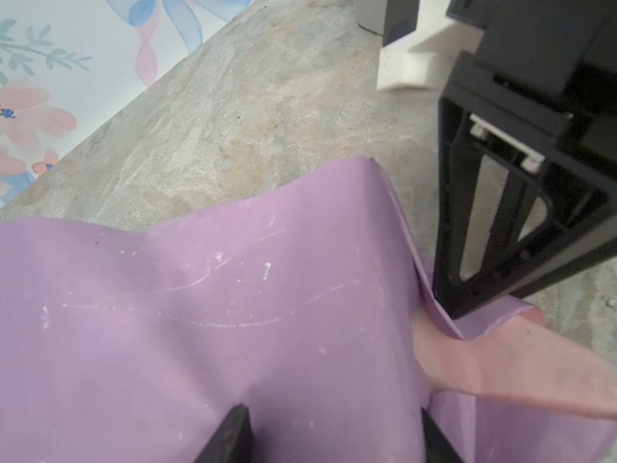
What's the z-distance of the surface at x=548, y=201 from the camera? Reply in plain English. The surface at x=548, y=201 sits 8.5 centimetres from the camera.
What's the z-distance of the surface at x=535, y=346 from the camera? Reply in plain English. The surface at x=535, y=346 sits 13.2 centimetres from the camera.
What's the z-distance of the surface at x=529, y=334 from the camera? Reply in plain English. The surface at x=529, y=334 sits 13.5 centimetres from the camera.
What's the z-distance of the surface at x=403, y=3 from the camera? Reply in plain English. The surface at x=403, y=3 sits 15.1 centimetres from the camera.
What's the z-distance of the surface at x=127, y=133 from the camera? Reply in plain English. The surface at x=127, y=133 sits 40.6 centimetres from the camera.
